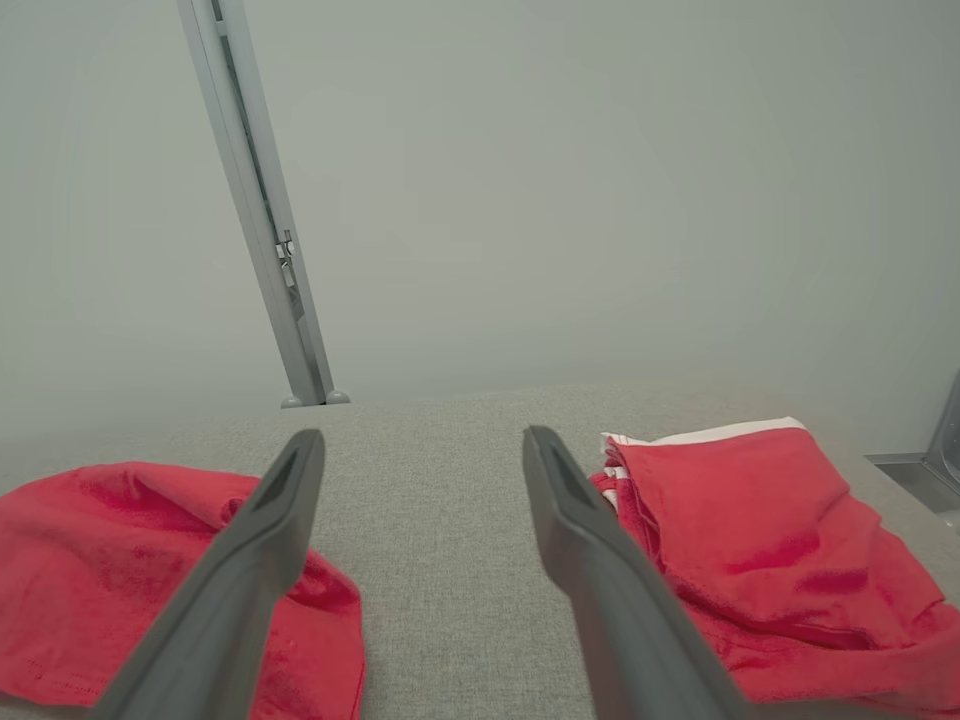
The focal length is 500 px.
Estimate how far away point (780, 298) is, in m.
0.66
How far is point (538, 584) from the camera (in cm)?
26.7
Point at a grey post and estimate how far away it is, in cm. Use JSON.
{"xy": [258, 201], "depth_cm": 68.1}
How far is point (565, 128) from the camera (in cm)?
59.7
